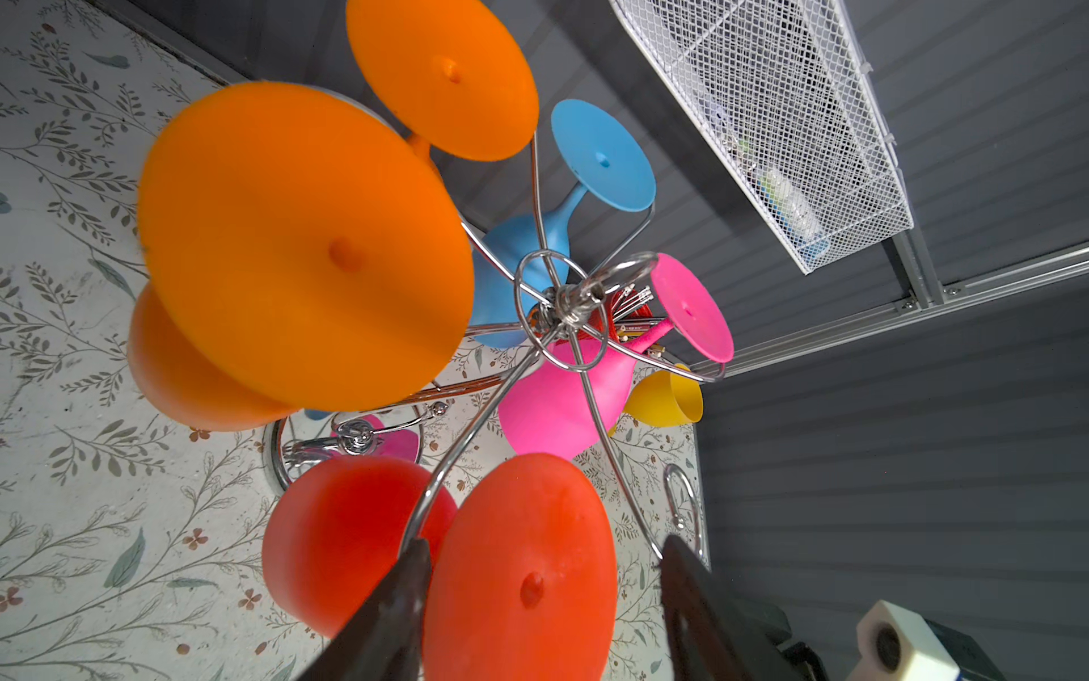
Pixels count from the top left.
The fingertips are 351 millimeters off the tabletop.
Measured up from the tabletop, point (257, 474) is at 0 millimeters.
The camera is 432 millimeters above the tabletop.
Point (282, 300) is 337 millimeters above the tabletop.
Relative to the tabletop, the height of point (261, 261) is 338 millimeters.
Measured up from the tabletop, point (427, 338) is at 336 millimeters.
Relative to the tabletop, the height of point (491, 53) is 342 millimeters.
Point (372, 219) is 340 millimeters above the tabletop.
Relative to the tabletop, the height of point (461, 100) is 336 millimeters.
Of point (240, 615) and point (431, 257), point (240, 615) is lower.
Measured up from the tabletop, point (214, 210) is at 340 millimeters.
